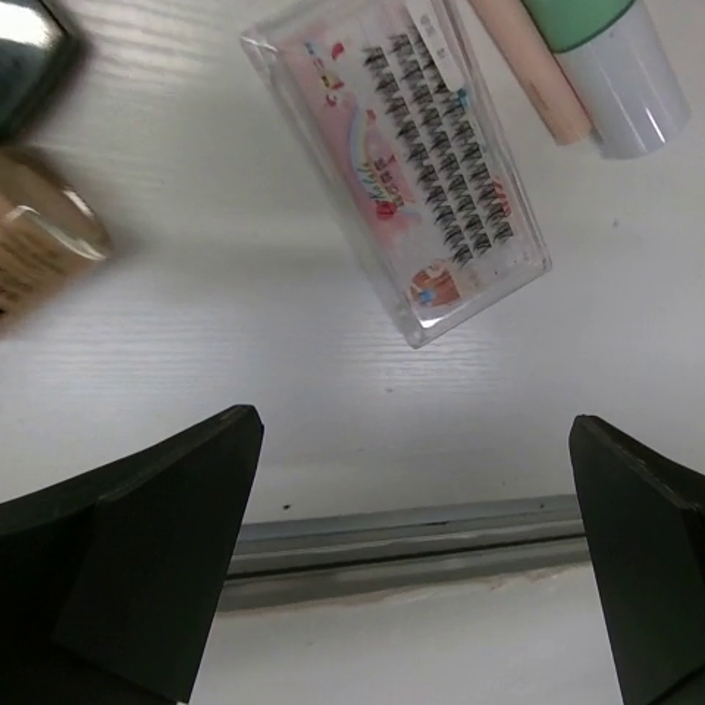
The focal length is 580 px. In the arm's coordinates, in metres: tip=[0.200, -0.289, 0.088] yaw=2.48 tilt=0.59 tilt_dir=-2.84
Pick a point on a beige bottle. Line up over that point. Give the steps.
Beige bottle: pixel (34, 235)
Spot straight below the gripper: (345, 324)
Gap right in the picture ≈ -0.084 m
Gap up in the picture ≈ 0.045 m
Picture right, in the arm's axes = (cos(yaw), sin(yaw)) = (cos(2.48), sin(2.48)) = (-0.789, 0.614)
Picture up, in the arm's axes = (-sin(yaw), cos(yaw)) = (-0.614, -0.789)
Move = gap right × picture right + gap up × picture up = -0.084 × (-0.789, 0.614) + 0.045 × (-0.614, -0.789) = (0.039, -0.087) m
New position = tip + move = (0.200, -0.289) + (0.039, -0.087) = (0.239, -0.376) m
Length of the move = √(0.039² + (-0.087)²) = 0.095 m
Lined up already (within 0.02 m)? 0.095 ≥ 0.02, so no
